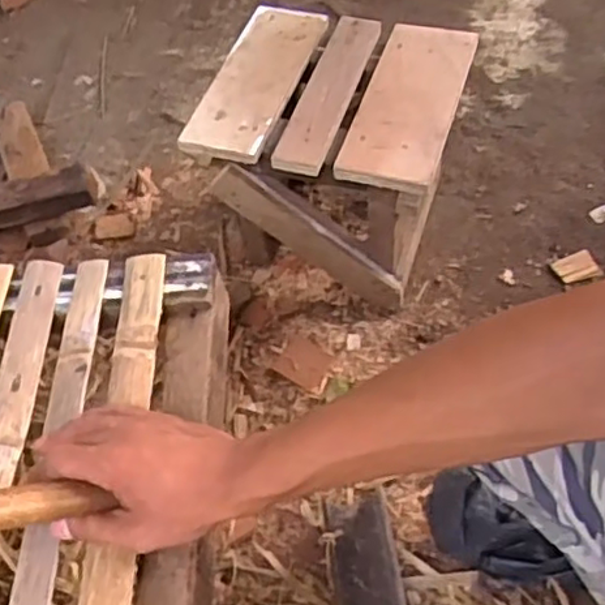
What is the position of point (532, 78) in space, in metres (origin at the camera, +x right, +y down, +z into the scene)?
(0.415, -0.403, 1.364)

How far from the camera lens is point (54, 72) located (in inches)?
55.87

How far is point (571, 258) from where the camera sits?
112.7 cm

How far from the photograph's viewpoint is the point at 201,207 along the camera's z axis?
1199 millimetres

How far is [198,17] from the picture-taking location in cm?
152.3

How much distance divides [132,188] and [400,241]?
476 mm

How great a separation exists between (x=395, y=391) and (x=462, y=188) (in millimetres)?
846

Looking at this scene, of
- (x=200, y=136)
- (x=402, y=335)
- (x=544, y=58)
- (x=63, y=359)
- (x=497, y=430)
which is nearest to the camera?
(x=497, y=430)

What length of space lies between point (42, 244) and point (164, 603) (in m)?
0.755

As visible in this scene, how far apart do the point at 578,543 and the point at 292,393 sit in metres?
0.454

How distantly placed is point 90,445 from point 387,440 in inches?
7.72

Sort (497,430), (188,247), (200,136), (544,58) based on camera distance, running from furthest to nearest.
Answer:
(544,58) → (188,247) → (200,136) → (497,430)

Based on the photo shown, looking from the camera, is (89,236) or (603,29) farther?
(603,29)

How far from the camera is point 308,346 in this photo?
1028 mm

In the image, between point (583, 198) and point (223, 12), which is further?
point (223, 12)

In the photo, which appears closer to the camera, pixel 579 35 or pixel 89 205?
pixel 89 205

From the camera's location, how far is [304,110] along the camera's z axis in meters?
0.915

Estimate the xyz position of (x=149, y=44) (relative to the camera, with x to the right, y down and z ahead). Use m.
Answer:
(-0.289, -0.486, 1.444)

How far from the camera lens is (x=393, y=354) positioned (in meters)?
1.027

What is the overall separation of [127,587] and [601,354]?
1.038 ft

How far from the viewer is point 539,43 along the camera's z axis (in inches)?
56.85

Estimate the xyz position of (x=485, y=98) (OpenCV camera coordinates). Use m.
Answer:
(0.322, -0.359, 1.333)

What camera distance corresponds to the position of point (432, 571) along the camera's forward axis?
0.826 m
